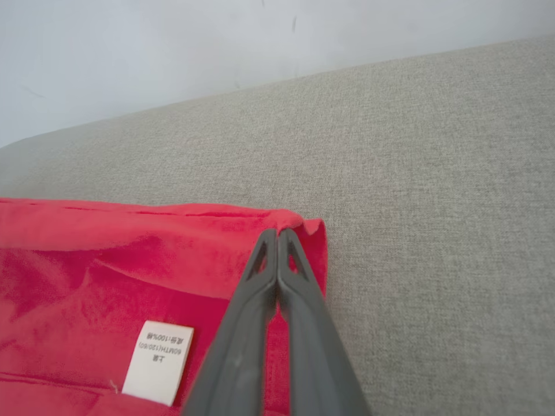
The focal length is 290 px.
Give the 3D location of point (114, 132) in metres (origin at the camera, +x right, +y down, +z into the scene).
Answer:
(-0.188, -0.088, 0.332)

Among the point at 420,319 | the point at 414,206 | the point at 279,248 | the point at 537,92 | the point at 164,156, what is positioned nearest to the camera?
the point at 279,248

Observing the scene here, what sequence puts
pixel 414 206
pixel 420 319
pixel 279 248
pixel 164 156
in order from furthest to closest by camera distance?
pixel 164 156 > pixel 414 206 > pixel 420 319 > pixel 279 248

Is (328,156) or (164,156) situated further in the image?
(164,156)

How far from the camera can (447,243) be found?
128 millimetres

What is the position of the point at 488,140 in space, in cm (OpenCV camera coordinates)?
(11.9, -3.8, 15.5)

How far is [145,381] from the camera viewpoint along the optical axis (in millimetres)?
126

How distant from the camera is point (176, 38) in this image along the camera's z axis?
421 millimetres

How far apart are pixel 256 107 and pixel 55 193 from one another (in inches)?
8.34

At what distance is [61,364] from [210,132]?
19.3 cm

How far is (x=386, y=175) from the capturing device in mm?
161

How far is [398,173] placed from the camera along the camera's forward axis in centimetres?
16.0

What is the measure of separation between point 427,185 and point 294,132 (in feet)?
0.343

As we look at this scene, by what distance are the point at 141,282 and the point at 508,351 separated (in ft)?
0.568

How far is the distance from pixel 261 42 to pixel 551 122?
360 mm

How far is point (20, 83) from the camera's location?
0.559 m

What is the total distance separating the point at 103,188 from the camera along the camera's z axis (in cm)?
25.0

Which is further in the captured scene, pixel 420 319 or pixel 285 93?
pixel 285 93

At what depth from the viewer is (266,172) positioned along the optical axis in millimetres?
195

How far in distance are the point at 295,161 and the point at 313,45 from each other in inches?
10.96

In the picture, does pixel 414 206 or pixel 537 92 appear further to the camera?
pixel 537 92

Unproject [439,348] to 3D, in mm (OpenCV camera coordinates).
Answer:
(62, 54, 106)

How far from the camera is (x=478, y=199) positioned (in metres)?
0.136
